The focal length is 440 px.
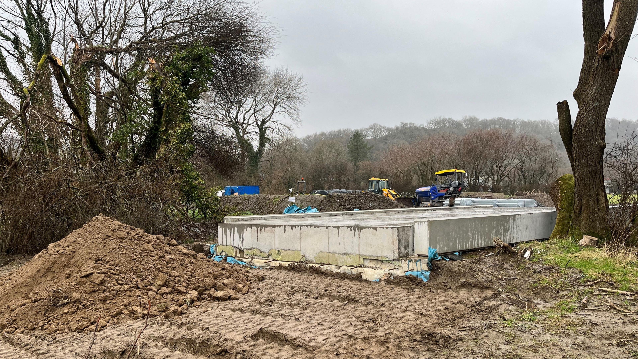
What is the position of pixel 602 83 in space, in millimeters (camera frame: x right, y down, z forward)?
(4463, -1515, 6859)

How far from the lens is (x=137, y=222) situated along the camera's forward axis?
31.0ft

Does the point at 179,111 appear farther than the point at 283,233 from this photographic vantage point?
Yes

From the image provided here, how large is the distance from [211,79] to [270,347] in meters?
11.6

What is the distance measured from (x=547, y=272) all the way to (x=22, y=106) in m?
10.0

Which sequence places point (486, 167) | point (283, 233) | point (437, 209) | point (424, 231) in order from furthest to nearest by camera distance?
point (486, 167) > point (437, 209) > point (283, 233) > point (424, 231)

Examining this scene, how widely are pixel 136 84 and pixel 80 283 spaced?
10010mm

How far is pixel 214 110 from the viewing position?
1689cm

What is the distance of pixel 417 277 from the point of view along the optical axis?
555cm

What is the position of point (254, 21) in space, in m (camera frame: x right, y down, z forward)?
(-2.19, -5.38, 14.80)

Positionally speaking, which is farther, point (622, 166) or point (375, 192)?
point (375, 192)

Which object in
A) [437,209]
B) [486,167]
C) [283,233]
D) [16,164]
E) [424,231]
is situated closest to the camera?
[424,231]

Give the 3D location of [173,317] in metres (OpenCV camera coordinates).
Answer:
(-1.50, 1.41, 4.47)

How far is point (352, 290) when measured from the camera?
5277 millimetres

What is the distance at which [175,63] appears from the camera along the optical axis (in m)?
12.5

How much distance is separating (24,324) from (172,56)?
32.0 feet

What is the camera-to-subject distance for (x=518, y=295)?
4895mm

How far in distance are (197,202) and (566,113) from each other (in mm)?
9230

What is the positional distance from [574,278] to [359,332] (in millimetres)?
3099

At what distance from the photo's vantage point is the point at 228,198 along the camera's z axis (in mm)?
14641

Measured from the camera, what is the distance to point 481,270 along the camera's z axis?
5.64 meters

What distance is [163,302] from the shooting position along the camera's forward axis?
190 inches

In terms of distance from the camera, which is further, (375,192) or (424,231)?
(375,192)
